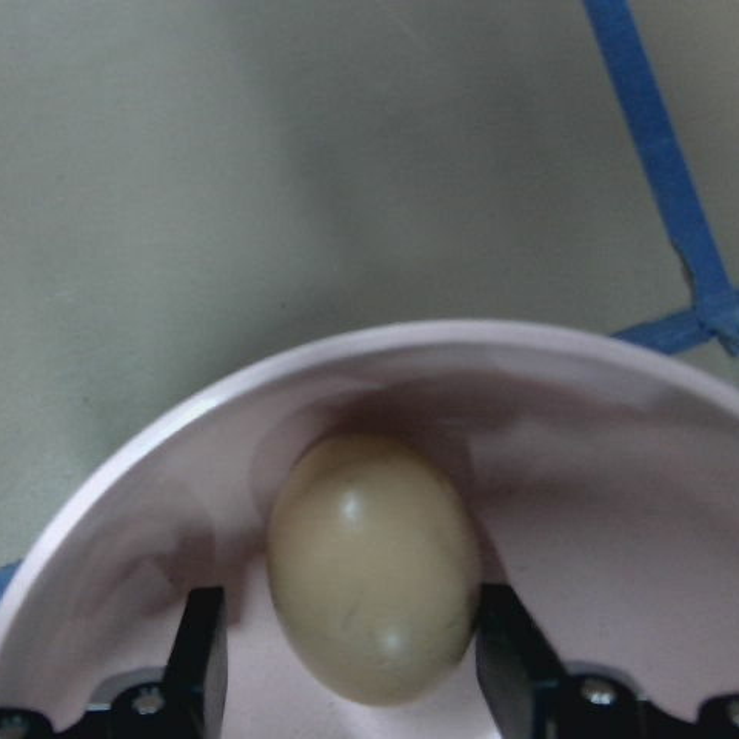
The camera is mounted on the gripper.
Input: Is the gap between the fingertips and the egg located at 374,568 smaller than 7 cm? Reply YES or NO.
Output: YES
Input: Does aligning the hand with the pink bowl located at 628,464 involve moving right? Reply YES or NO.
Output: YES
